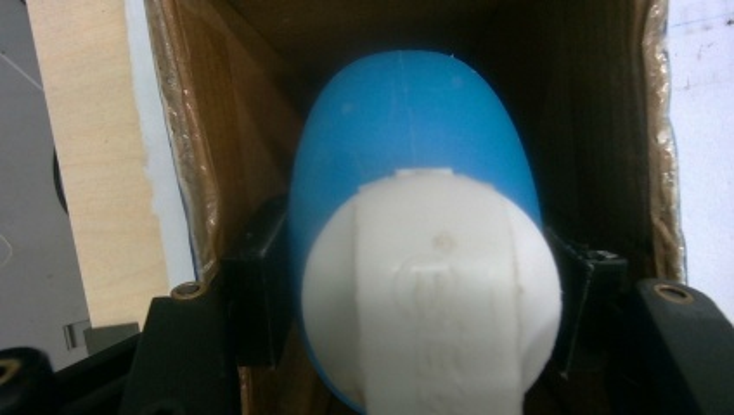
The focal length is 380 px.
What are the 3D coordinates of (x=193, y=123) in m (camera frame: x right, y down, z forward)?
(-0.039, -0.019, 0.083)

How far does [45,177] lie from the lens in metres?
1.01

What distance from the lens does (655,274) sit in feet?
0.21

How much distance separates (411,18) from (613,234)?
0.10 m

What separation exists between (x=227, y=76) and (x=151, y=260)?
222 mm

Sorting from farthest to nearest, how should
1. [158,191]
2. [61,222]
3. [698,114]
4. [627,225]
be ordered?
[61,222] → [158,191] → [698,114] → [627,225]

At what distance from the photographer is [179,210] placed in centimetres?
26.1

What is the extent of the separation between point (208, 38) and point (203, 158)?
32 mm

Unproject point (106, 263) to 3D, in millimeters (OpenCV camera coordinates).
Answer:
(-195, 42, 279)

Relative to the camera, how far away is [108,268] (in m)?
0.28

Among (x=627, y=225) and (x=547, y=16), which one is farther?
(x=547, y=16)

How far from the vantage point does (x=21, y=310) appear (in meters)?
1.04

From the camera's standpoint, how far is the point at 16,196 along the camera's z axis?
1.02m

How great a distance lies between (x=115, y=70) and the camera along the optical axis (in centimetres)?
26.7

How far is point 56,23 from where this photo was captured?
0.893ft

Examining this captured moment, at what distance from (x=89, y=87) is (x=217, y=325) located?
11.62 inches

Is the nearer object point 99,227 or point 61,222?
point 99,227
